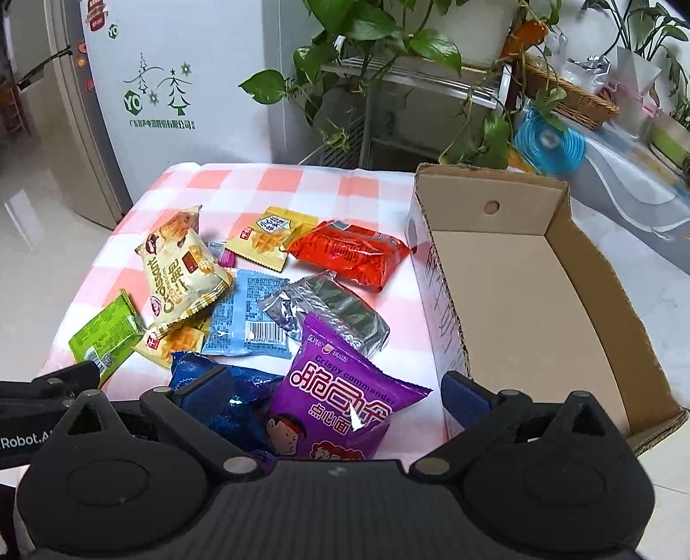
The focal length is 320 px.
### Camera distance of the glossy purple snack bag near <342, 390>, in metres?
That's 0.188 metres.

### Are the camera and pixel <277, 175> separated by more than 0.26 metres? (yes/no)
yes

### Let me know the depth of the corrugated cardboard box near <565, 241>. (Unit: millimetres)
That's 320 millimetres.

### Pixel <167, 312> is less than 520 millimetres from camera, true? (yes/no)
yes

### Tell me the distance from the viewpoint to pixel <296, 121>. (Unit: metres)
Close to 0.477 metres.

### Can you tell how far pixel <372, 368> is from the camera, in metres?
Pixel <372, 368> sits about 0.192 metres away.

